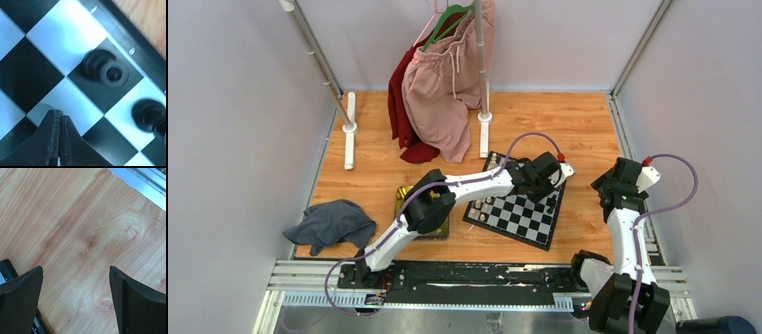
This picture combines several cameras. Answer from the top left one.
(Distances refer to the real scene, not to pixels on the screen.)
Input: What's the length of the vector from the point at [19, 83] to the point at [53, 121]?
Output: about 38 millimeters
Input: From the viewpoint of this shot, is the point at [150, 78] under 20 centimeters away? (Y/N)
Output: Y
